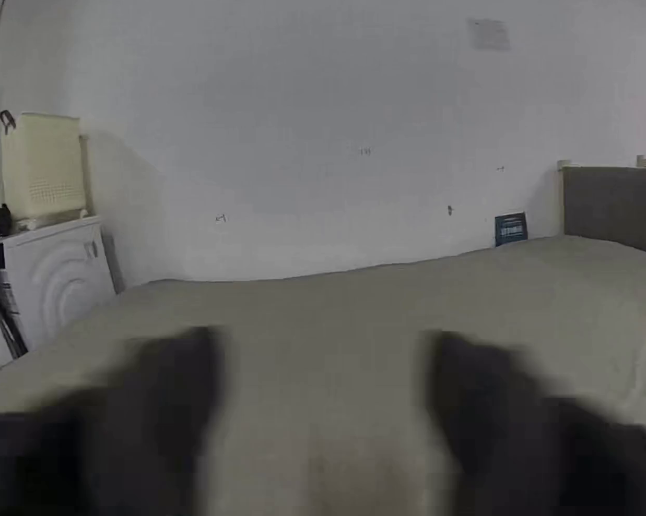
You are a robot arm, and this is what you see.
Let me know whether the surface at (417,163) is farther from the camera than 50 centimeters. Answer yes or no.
yes
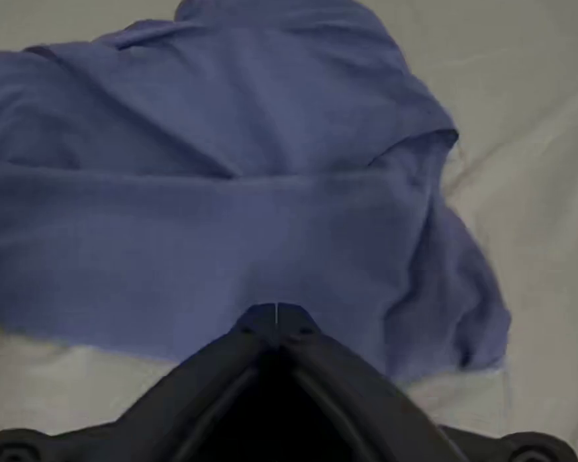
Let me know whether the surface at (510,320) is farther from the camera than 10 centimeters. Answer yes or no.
yes
